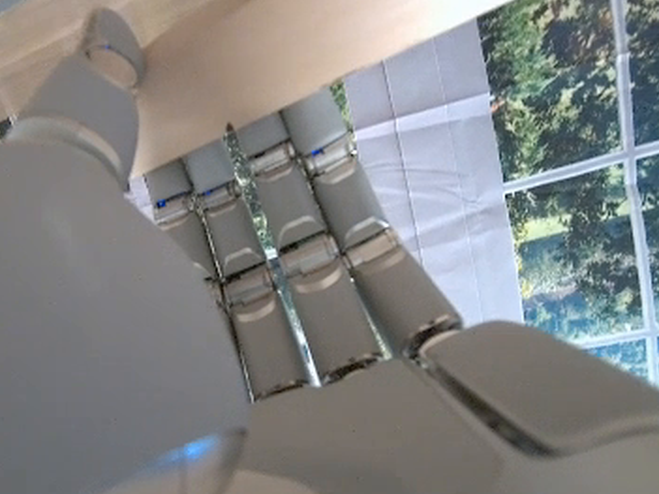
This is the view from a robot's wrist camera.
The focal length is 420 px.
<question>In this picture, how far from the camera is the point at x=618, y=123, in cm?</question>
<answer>58.9 cm.</answer>
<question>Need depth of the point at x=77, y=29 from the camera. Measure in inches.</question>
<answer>14.4 in.</answer>
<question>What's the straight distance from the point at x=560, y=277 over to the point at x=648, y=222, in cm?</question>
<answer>10.0 cm.</answer>
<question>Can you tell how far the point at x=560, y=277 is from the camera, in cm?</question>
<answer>61.3 cm.</answer>
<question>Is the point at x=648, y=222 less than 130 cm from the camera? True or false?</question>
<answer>True.</answer>
